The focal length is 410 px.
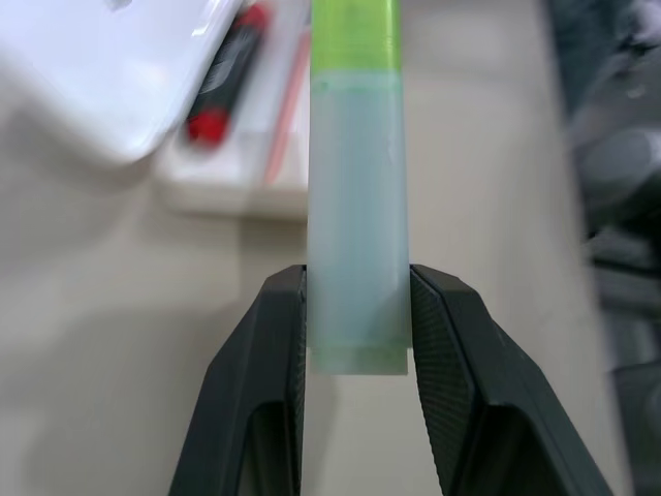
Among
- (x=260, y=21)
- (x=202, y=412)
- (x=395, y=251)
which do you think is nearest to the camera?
(x=202, y=412)

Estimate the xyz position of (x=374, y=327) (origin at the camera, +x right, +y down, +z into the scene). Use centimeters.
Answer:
(1.0, 1.7, 9.0)

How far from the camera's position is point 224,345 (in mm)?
68

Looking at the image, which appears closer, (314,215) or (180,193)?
(314,215)

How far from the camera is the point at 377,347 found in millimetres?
89

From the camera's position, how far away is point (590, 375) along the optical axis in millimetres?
131

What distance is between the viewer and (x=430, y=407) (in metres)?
0.078

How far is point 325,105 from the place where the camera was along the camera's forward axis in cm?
9.8

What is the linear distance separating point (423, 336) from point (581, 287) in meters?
0.102

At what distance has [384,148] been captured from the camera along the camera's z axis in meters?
0.096

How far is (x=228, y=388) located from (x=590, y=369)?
125mm

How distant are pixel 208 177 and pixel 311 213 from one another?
3.09 inches

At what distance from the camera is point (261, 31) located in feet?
0.683

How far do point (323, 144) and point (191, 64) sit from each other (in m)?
0.107

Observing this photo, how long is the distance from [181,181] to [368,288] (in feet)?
0.331

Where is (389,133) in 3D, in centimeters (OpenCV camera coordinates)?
(1.4, -2.8, 9.7)

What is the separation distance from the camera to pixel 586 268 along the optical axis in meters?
0.156

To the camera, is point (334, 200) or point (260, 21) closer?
point (334, 200)

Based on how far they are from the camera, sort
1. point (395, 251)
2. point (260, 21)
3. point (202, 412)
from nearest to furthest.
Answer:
point (202, 412)
point (395, 251)
point (260, 21)

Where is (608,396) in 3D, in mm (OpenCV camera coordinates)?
(90, 47, 129)

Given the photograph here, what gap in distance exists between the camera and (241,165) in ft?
0.537

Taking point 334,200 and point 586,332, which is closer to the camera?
point 334,200

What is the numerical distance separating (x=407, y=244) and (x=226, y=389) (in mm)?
53
